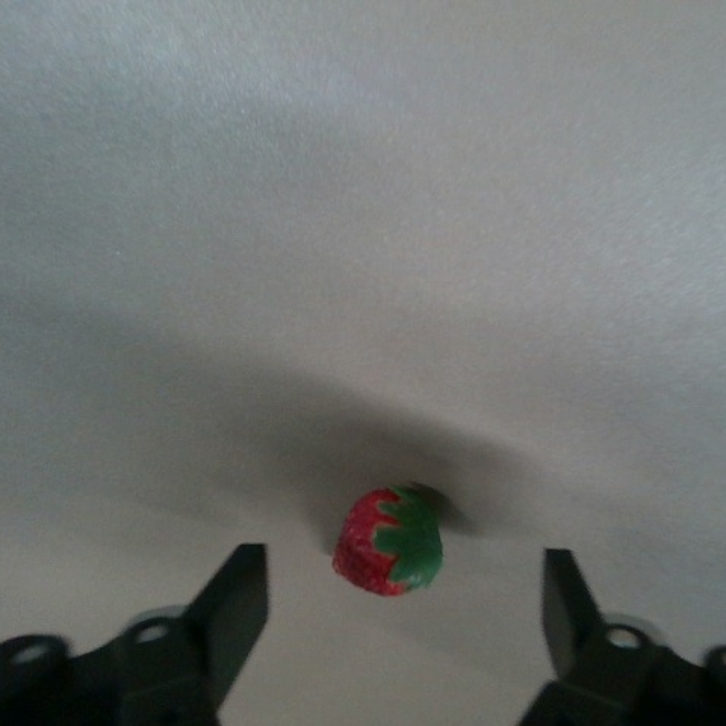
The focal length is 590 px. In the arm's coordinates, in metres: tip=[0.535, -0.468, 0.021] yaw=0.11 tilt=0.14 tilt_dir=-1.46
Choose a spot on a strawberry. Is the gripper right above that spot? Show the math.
Strawberry: at (390, 540)
Spot straight below the gripper: (405, 590)
Offset right in the image: about -0.005 m
Offset up in the image: about 0.014 m
Image right, in the arm's axes = (cos(yaw), sin(yaw)) = (cos(0.11), sin(0.11)) = (0.994, 0.110)
Image up, in the arm's axes = (-sin(yaw), cos(yaw)) = (-0.110, 0.994)
Move = offset right * image right + offset up * image up = -0.005 * (0.994, 0.110) + 0.014 * (-0.110, 0.994) = (-0.007, 0.013) m
Goal = tip + move = (0.535, -0.468) + (-0.007, 0.013) = (0.528, -0.455) m
Distance to move = sqrt((-0.007)^2 + 0.013^2) = 0.015 m
Lined up (within 0.02 m)? 0.015 < 0.02, so yes
